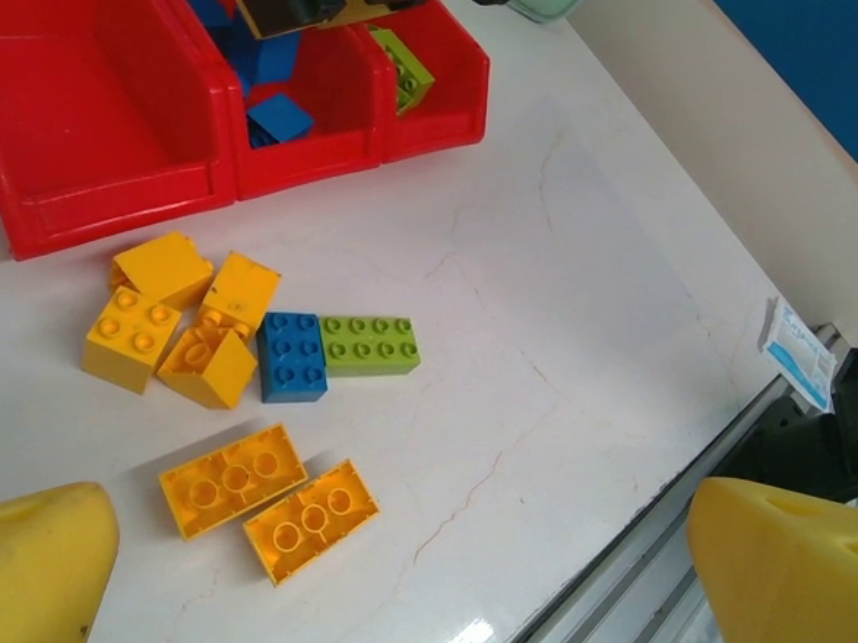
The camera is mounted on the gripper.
If this image were spun half a turn, would the gripper appear right of the blue lego at pixel (293, 355)?
no
Is the blue lego at pixel (293, 355) more or less of a hazard to an arm working on the left side of the view than to one on the right?
more
